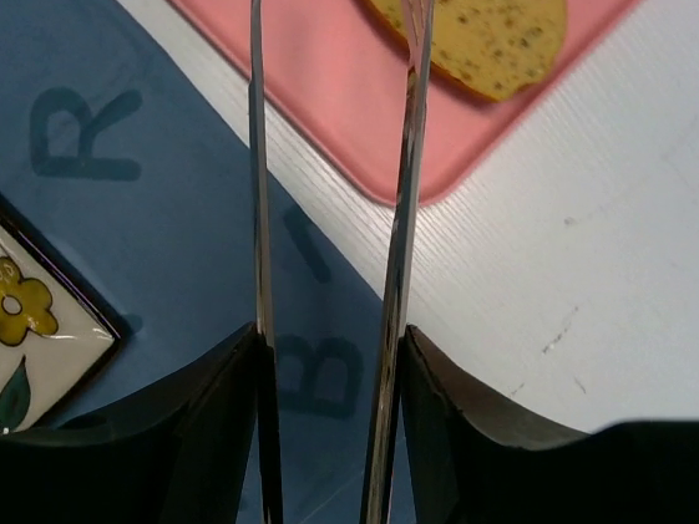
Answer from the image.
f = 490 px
Q1. Is the seeded slice sitting left or right of the fingertips?
A1. Right.

Q2. Would the pink tray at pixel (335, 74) remain out ahead of the end effector after it moves 9.8 in forward? (yes/no)
A2. No.

Q3. Should the end effector go left or right so it's aligned with the flowered square plate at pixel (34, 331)?
A3. Left.

Q4. how far in front of the tool tip is the flowered square plate, along the approach
A rough figure will do.
A4. 2 in.

Q5. How far forward of the tool tip is the seeded slice, along the tool axis? A rough figure will do.
A5. 6 in.

